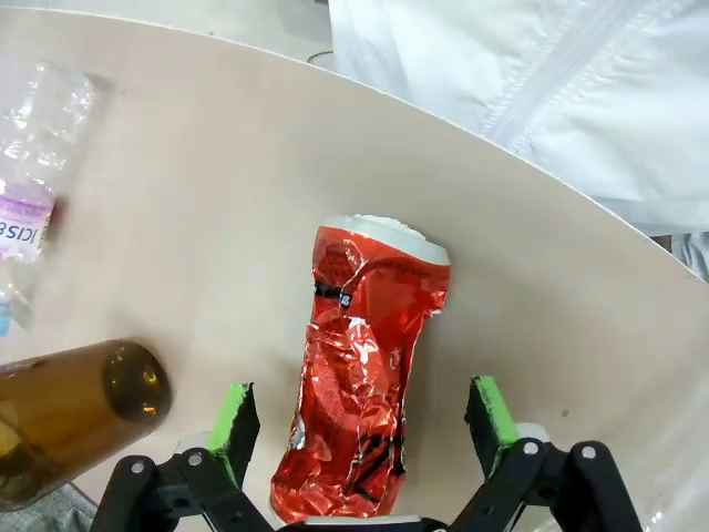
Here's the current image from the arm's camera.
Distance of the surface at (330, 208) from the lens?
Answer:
Depth: 18.2 cm.
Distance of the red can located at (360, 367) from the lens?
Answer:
Depth: 14.1 cm.
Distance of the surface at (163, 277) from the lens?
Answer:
Depth: 19.3 cm.
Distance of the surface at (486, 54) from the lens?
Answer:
Depth: 16.6 cm.
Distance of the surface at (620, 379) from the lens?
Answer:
Depth: 16.5 cm.
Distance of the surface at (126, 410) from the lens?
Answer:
Depth: 16.0 cm.
